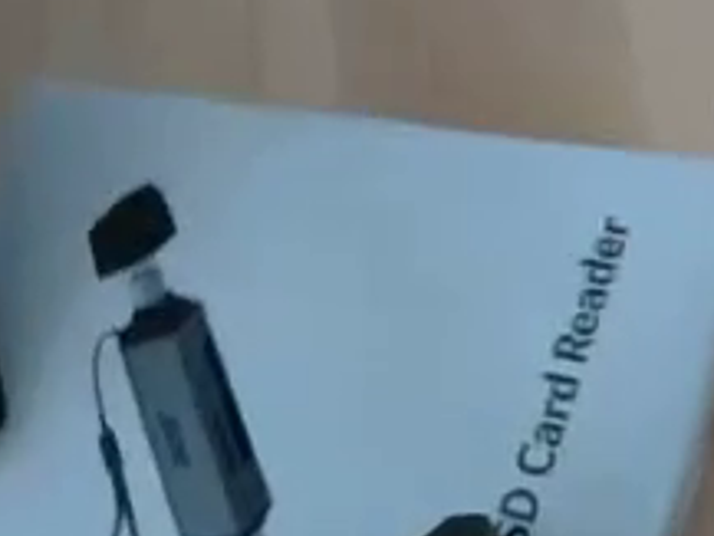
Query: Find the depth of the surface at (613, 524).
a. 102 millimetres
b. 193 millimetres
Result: a. 102 millimetres
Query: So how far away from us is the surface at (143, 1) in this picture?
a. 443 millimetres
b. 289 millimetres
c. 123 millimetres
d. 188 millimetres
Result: d. 188 millimetres
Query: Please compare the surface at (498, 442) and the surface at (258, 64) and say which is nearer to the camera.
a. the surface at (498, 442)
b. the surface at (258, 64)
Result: a. the surface at (498, 442)
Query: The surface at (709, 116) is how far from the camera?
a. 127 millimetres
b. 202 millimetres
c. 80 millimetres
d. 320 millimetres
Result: a. 127 millimetres
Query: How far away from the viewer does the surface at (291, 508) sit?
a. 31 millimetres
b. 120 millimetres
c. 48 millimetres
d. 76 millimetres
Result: b. 120 millimetres
